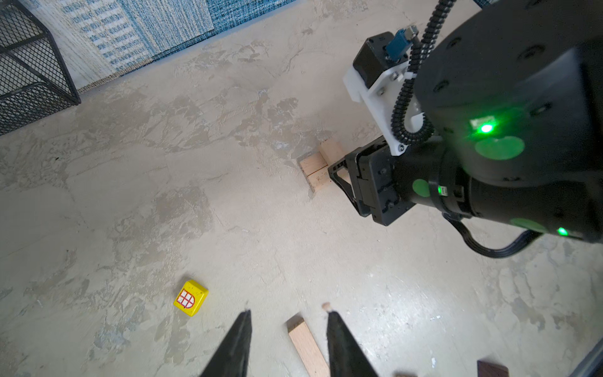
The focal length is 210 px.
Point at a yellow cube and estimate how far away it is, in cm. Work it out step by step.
Position in the image: (193, 293)
Endpoints: (180, 291), (201, 304)
Span in the image = sqrt((201 - 180)^2 + (304 - 291)^2) = 25 px
Actual span: about 3.1 cm
Depth = focal length * actual span / span in the image = 210 * 3.1 / 25 = 26.0 cm
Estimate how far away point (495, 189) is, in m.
0.126
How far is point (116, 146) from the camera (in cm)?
34.0
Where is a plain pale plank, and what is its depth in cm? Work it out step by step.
Position in the image: (315, 162)
Endpoints: (302, 169), (323, 158)
Span in the image = sqrt((323 - 302)^2 + (169 - 158)^2) = 24 px
Actual span: about 3.8 cm
Depth = focal length * actual span / span in the image = 210 * 3.8 / 24 = 33.2 cm
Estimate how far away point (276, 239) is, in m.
0.310
